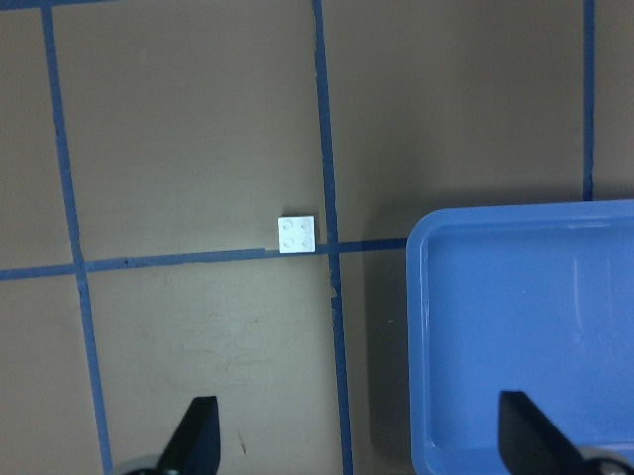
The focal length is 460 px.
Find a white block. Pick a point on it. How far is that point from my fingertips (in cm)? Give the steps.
Where the fingertips would meet: pixel (355, 403), depth ≈ 16.0 cm
White block: pixel (295, 228), depth ≈ 41.3 cm
Forward = object depth - fingertip depth = 41.3 - 16.0 = 25.3 cm
Right of the fingertips ≈ -3.4 cm
Down from the fingertips ≈ -6.8 cm
Straight-line distance = √(forward² + right² + down²) = √(25.3² + (-3.4)² + (-6.8)²) = 26.4 cm
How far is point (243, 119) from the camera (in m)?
0.42
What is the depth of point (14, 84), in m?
0.41
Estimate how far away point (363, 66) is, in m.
0.41
